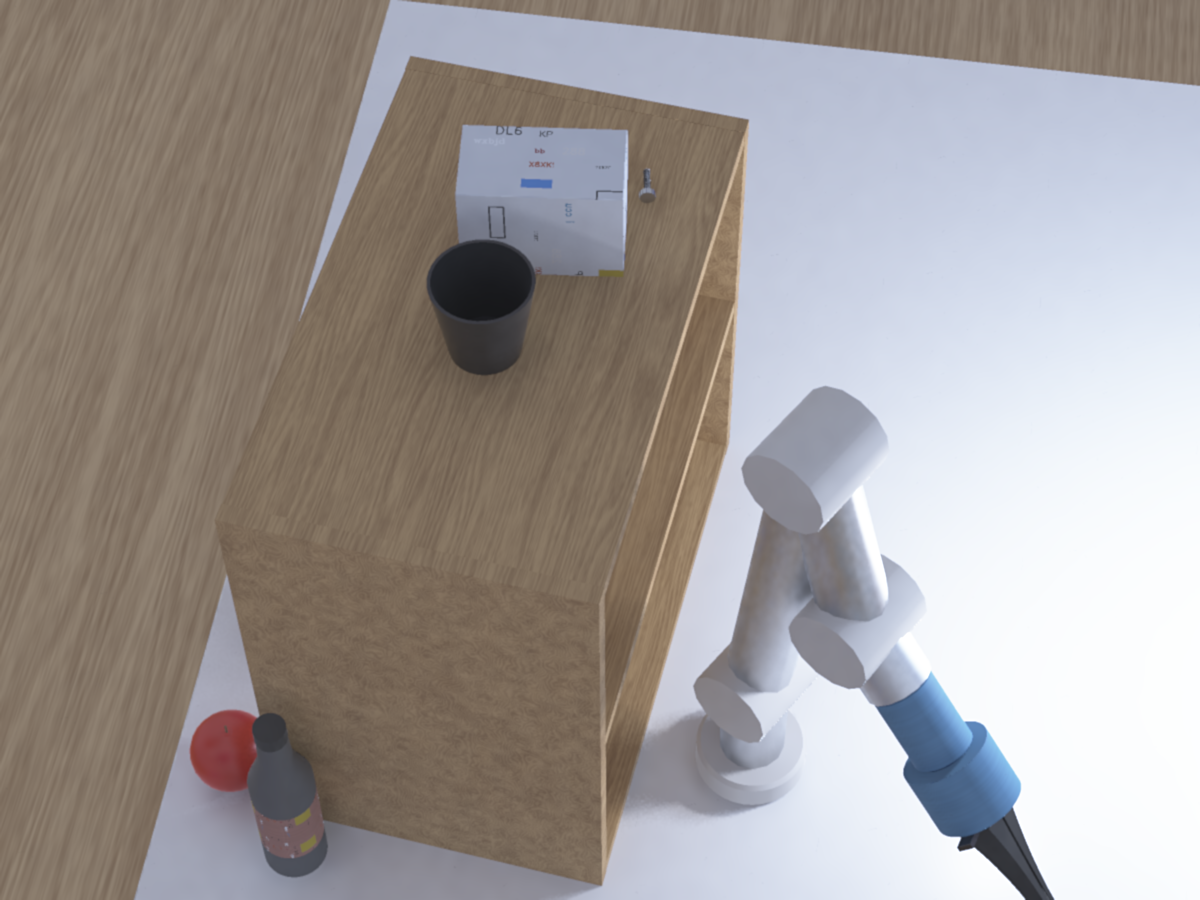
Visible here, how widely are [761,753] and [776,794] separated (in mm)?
53

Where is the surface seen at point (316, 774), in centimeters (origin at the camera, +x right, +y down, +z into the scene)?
(-26.1, 29.9, 235.3)

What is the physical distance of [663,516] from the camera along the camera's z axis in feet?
7.614

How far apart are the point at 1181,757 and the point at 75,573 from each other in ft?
5.644

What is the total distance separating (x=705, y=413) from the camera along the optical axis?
2624 millimetres

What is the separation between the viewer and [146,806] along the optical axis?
337.1 centimetres

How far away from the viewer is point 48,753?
3.418 meters

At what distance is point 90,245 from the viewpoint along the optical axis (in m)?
3.935

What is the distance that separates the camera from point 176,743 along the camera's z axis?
3426 mm

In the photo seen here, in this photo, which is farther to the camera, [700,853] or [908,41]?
[908,41]

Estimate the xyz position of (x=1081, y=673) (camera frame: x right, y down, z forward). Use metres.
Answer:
(0.475, 0.220, 2.517)

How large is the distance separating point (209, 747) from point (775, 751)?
0.533 meters

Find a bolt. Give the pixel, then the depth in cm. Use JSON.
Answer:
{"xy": [647, 190], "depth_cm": 221.4}

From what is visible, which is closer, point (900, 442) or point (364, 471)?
point (364, 471)

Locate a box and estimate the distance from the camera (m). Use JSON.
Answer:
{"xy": [546, 195], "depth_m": 2.098}

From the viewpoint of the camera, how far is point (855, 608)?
2.102m

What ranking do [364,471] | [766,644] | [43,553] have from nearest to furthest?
[364,471] < [766,644] < [43,553]

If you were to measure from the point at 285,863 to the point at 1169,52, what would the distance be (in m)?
2.401

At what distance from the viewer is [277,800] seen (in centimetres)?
227.5
